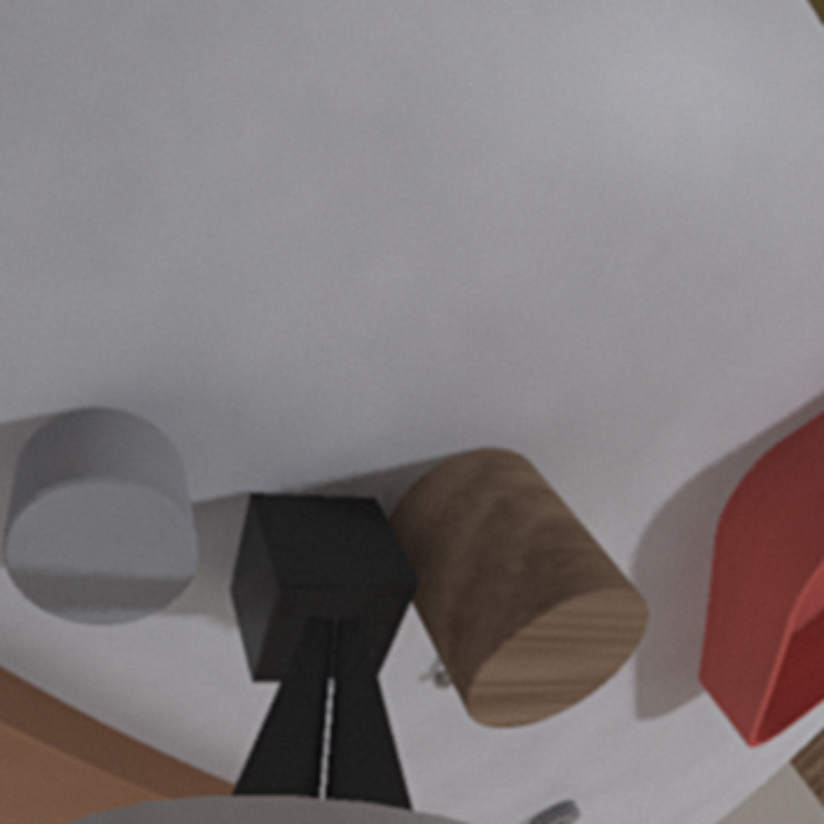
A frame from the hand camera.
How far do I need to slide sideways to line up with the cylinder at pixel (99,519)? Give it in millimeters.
46 millimeters left.

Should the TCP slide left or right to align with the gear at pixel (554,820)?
Right.

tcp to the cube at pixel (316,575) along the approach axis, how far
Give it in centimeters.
Roughly 1 centimeter.

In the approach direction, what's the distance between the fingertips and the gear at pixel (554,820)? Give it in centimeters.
Roughly 17 centimeters.

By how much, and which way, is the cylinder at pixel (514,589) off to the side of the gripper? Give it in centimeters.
4 centimeters right.

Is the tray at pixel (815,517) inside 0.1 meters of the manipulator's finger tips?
No.

